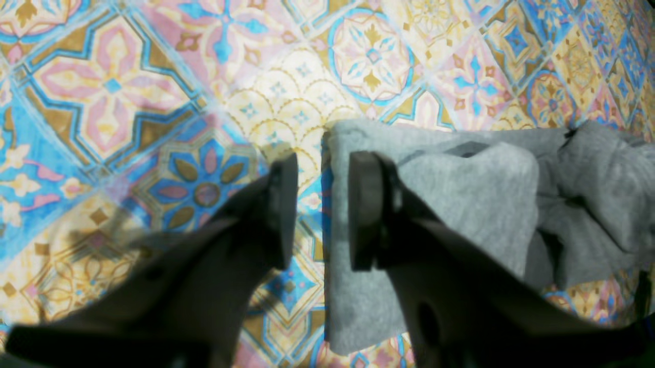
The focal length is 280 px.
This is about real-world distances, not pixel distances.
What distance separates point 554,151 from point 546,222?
0.271 ft

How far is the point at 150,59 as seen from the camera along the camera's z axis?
184 millimetres

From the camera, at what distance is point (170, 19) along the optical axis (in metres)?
0.189

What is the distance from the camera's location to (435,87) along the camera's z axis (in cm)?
27.3

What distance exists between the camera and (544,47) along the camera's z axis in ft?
1.143

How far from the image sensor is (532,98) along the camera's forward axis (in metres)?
0.332

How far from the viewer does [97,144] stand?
0.560 ft

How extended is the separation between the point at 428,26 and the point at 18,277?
36.6 cm

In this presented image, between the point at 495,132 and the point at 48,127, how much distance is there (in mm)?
367

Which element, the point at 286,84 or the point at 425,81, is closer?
the point at 286,84

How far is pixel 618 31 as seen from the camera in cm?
42.5

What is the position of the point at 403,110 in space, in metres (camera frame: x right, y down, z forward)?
(0.065, -0.071, 0.257)

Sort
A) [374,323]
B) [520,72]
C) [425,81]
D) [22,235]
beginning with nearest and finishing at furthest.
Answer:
[22,235]
[374,323]
[425,81]
[520,72]

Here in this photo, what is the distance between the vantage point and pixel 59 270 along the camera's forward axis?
160 millimetres

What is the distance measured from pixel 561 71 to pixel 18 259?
0.555 metres

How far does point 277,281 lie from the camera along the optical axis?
8.12 inches

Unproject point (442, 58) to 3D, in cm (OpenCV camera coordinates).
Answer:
(11.1, -13.0, 27.9)

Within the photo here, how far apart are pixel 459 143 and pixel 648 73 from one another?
0.477 metres

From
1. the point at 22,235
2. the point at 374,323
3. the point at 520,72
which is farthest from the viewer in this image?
the point at 520,72

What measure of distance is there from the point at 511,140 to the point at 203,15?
30.7 centimetres

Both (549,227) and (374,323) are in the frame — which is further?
(549,227)

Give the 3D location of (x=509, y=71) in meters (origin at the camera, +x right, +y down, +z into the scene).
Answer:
(0.203, -0.133, 0.318)

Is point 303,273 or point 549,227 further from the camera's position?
point 549,227
